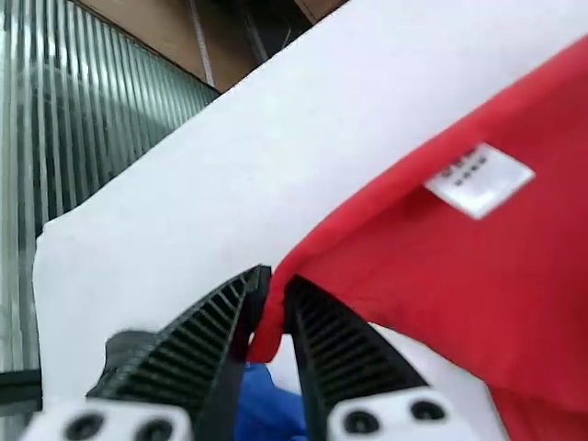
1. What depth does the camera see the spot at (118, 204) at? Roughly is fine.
Maybe 501 mm.
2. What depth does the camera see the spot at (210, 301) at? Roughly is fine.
Maybe 112 mm.
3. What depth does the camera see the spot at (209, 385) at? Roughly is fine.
Maybe 85 mm.
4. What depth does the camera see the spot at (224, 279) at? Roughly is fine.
Maybe 386 mm.
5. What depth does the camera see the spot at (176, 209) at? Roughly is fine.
Maybe 445 mm.
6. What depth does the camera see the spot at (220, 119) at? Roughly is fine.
Maybe 445 mm.
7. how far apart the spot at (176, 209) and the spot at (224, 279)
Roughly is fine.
roughly 108 mm
